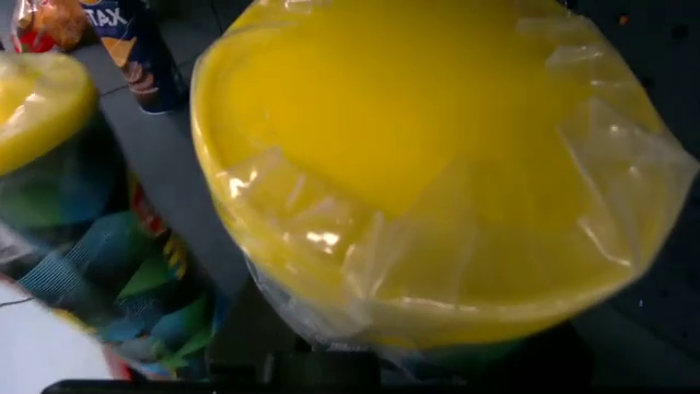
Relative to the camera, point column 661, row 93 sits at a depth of 19 centimeters.
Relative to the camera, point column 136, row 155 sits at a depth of 41 centimeters.
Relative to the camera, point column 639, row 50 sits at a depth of 18 centimeters.
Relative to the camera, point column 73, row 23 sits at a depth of 60 centimeters.
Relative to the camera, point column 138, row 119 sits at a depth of 46 centimeters.
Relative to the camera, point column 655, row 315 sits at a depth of 25 centimeters.
